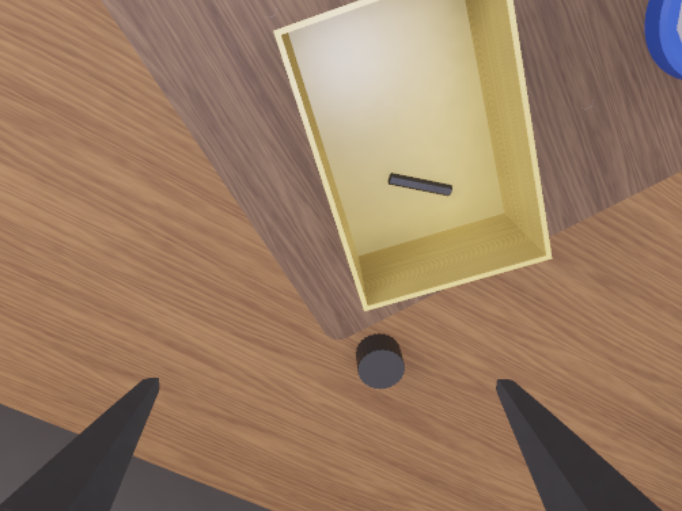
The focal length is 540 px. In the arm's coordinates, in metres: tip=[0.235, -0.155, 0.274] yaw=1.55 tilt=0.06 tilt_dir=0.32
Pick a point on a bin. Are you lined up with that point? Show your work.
Bin: at (423, 120)
Where the gripper would land: (319, 164)
Offset right in the image ≈ 0.072 m
Offset up in the image ≈ 0.031 m
Image right, in the arm's axes = (cos(yaw), sin(yaw)) = (cos(1.55), sin(1.55)) = (0.021, 1.000)
Image up, in the arm's axes = (-sin(yaw), cos(yaw)) = (-1.000, 0.021)
Move = offset right × image right + offset up × image up = 0.072 × (0.021, 1.000) + 0.031 × (-1.000, 0.021) = (-0.029, 0.073) m
Goal = tip + move = (0.235, -0.155) + (-0.029, 0.073) = (0.206, -0.082) m
Length of the move = √((-0.029)² + 0.073²) = 0.079 m
Lined up (within 0.02 m)? 0.079 ≥ 0.02, so no
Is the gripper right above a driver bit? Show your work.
Driver bit: at (420, 184)
Where the gripper would land: (319, 164)
Offset right in the image ≈ 0.072 m
Offset up in the image ≈ -0.012 m
Image right, in the arm's axes = (cos(yaw), sin(yaw)) = (cos(1.55), sin(1.55)) = (0.021, 1.000)
Image up, in the arm's axes = (-sin(yaw), cos(yaw)) = (-1.000, 0.021)
Move = offset right × image right + offset up × image up = 0.072 × (0.021, 1.000) + (-0.012) × (-1.000, 0.021) = (0.014, 0.072) m
Goal = tip + move = (0.235, -0.155) + (0.014, 0.072) = (0.249, -0.083) m
Length of the move = √(0.014² + 0.072²) = 0.073 m
Lined up (within 0.02 m)? 0.073 ≥ 0.02, so no
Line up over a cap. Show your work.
Cap: at (379, 360)
Where the gripper would land: (319, 164)
Offset right in the image ≈ 0.047 m
Offset up in the image ≈ -0.154 m
Image right, in the arm's axes = (cos(yaw), sin(yaw)) = (cos(1.55), sin(1.55)) = (0.021, 1.000)
Image up, in the arm's axes = (-sin(yaw), cos(yaw)) = (-1.000, 0.021)
Move = offset right × image right + offset up × image up = 0.047 × (0.021, 1.000) + (-0.154) × (-1.000, 0.021) = (0.155, 0.044) m
Goal = tip + move = (0.235, -0.155) + (0.155, 0.044) = (0.390, -0.111) m
Length of the move = √(0.155² + 0.044²) = 0.161 m
Lined up to begin with (within 0.02 m)? 0.161 ≥ 0.02, so no
